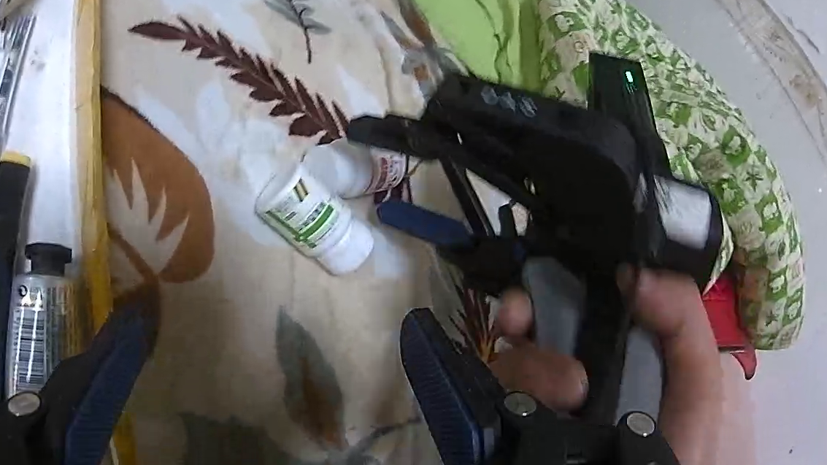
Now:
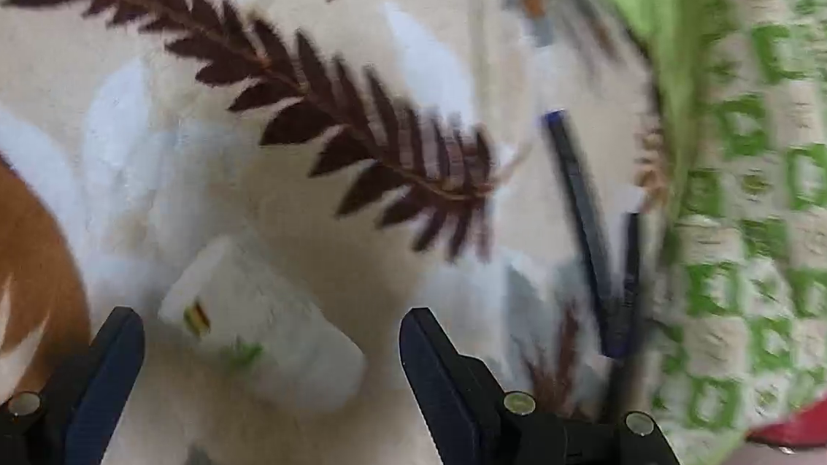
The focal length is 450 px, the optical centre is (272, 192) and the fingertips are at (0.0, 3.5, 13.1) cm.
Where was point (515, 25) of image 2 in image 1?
[411, 83]
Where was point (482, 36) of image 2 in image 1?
[392, 90]
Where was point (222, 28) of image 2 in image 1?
[258, 71]
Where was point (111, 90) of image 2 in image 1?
[205, 94]
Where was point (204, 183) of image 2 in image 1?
[264, 150]
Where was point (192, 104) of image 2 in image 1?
[250, 109]
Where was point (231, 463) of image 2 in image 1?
[302, 318]
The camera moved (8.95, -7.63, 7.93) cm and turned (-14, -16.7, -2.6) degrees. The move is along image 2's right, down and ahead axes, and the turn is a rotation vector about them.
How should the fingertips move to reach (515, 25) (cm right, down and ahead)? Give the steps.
In image 1: (411, 83)
Lens distortion: too large to triangulate
Estimated depth ≈ 20.3 cm
Right of the camera ≈ 13.0 cm
Down from the camera ≈ -9.0 cm
Offset = (right, down, depth) − fingertips = (13.0, -9.0, 20.3) − (0.0, 3.5, 13.1) = (13.0, -12.5, 7.2) cm
If I closed now, would that point be between the fingertips? no
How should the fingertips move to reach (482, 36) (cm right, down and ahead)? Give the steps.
In image 1: (392, 90)
Lens distortion: too large to triangulate
Estimated depth ≈ 19.5 cm
Right of the camera ≈ 10.4 cm
Down from the camera ≈ -7.7 cm
Offset = (right, down, depth) − fingertips = (10.4, -7.7, 19.5) − (0.0, 3.5, 13.1) = (10.4, -11.2, 6.4) cm
If I closed now, would that point be between the fingertips? no
